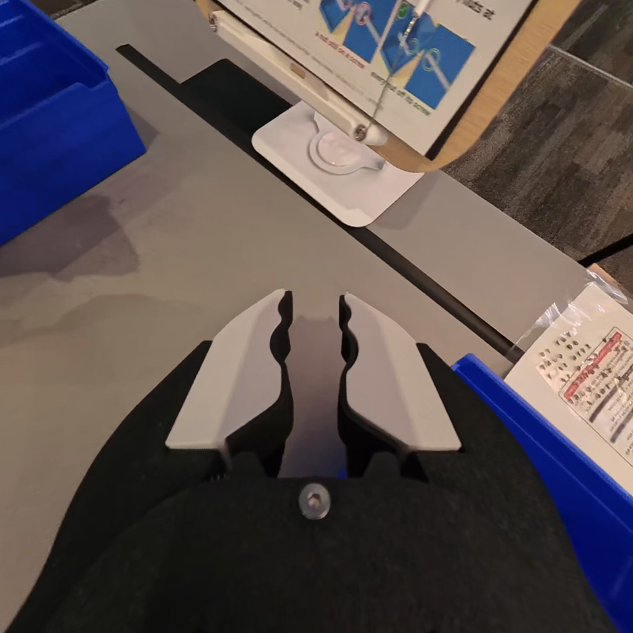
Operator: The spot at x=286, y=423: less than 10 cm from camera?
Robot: yes
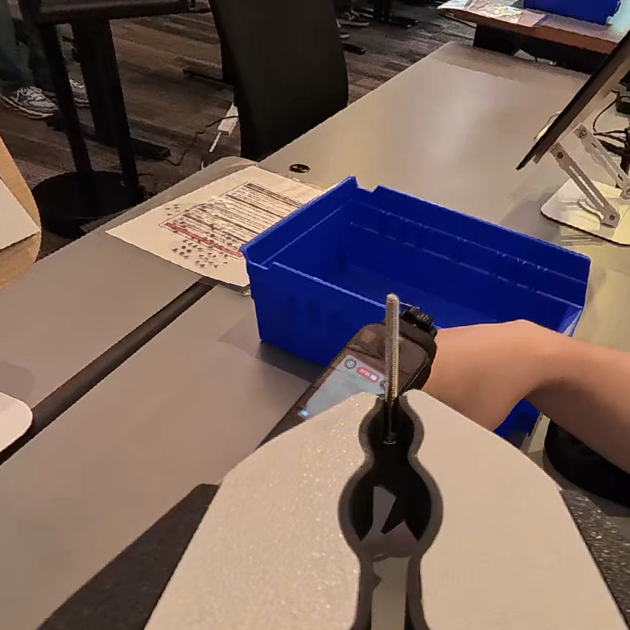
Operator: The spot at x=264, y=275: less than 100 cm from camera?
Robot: yes
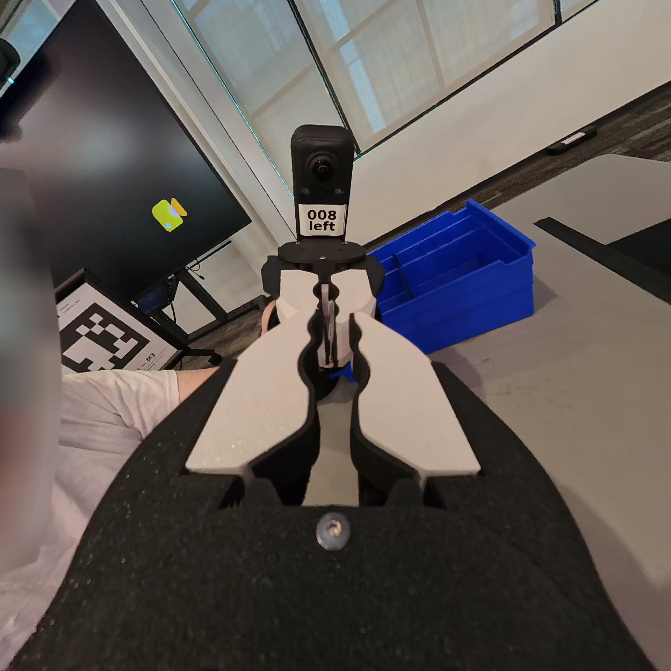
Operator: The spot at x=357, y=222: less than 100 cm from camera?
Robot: no
